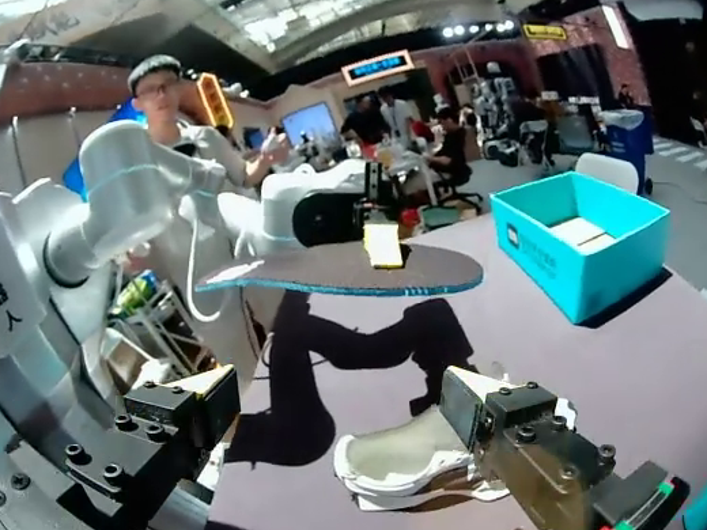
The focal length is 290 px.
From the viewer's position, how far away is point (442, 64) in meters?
4.590

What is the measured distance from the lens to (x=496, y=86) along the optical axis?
3.365 metres

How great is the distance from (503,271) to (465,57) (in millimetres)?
5904

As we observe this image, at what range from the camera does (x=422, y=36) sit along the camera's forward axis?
14.586ft

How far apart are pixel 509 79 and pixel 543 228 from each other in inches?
171.83

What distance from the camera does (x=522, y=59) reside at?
3.613 meters

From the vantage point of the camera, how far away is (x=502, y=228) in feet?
2.080

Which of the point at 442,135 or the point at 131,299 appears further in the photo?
the point at 442,135

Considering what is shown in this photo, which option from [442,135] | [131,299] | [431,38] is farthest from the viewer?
[431,38]

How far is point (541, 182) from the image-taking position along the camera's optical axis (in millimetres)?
622

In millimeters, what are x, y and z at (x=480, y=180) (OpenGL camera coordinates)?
(1684, 1118, -3409)

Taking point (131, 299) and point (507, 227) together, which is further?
point (131, 299)

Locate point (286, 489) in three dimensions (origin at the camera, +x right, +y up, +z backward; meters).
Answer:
(-0.093, -0.325, -0.312)

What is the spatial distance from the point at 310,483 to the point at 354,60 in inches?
263.02

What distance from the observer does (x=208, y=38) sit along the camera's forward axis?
364.7cm

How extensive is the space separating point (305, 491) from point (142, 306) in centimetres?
181.5

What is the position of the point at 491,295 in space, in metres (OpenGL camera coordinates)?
(0.290, -0.063, -0.550)

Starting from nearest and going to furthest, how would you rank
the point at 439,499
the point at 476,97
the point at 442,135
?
the point at 439,499, the point at 442,135, the point at 476,97

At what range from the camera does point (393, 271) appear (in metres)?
0.196

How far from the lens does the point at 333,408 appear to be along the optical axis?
1.445ft

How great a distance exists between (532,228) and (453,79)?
579.7 centimetres

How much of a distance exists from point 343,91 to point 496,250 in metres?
5.970

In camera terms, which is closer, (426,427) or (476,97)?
(426,427)
